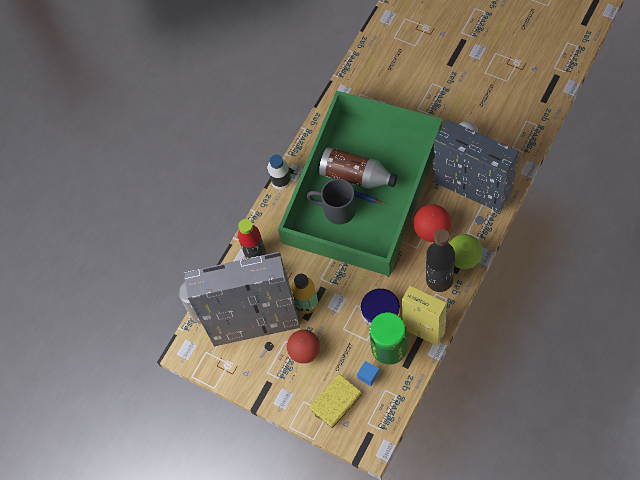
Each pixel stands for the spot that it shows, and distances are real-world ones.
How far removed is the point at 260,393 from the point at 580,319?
4.304 ft

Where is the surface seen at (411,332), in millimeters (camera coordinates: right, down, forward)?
(198, 200, 2265)

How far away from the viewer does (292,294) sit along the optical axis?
7.409 feet

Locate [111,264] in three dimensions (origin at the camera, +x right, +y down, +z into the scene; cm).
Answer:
(-67.6, 7.9, 339.1)

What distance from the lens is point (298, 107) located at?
3579 mm

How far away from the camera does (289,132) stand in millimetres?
3540

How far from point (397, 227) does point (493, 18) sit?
2.033ft

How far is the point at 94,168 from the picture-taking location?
11.639ft

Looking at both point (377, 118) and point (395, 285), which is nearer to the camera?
point (395, 285)

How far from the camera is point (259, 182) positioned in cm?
347.0

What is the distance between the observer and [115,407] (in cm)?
318.7

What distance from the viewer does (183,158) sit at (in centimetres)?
353.4

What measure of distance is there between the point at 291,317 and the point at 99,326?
125.1 centimetres

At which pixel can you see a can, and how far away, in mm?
(379, 304), 2267 mm

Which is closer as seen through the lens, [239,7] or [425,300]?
[425,300]

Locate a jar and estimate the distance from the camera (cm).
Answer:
(388,338), 213.7 cm

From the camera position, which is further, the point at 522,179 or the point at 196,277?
the point at 522,179

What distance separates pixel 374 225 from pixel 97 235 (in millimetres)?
1360

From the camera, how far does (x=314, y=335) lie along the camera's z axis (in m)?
2.23
